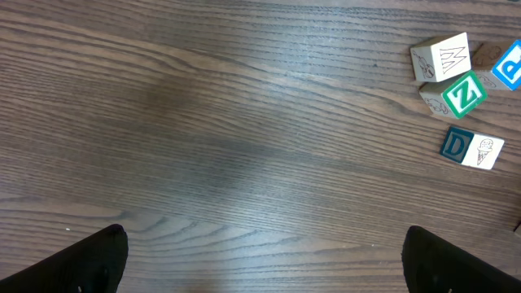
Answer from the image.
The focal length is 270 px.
if the hand moves 30 centimetres straight ahead, does it still fall short of the whitish block located at (440, 55)
Return a boolean.
false
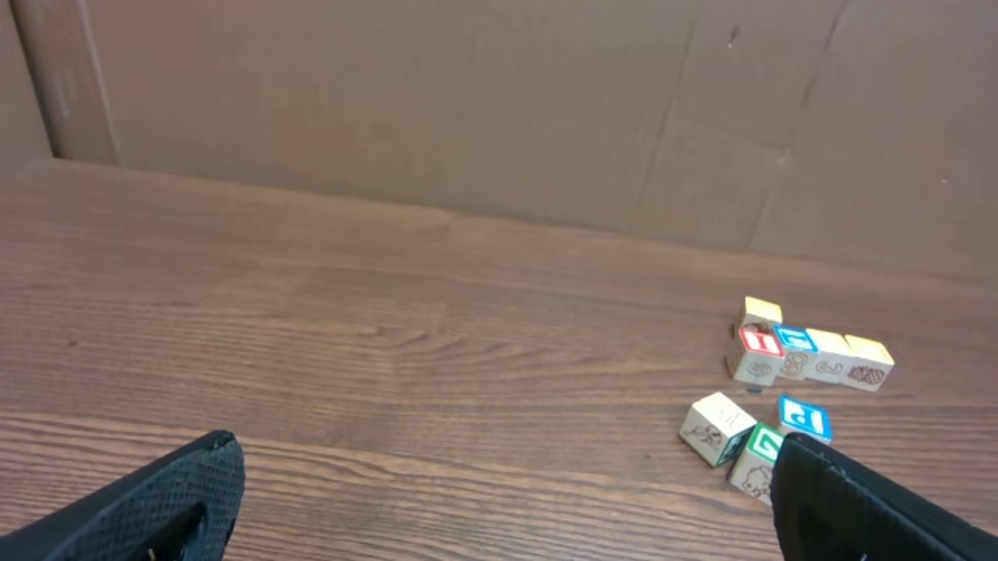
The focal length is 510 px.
if the hand moves 27 centimetres straight ahead, does it still fall short of the whitish block located at (714, 429)
Return a boolean.
false
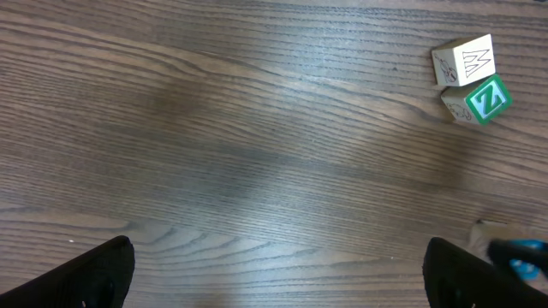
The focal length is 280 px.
if the hand moves 9.1 centimetres straight ahead, does it still fall short of the whitish marked block located at (463, 59)
Return a boolean.
true
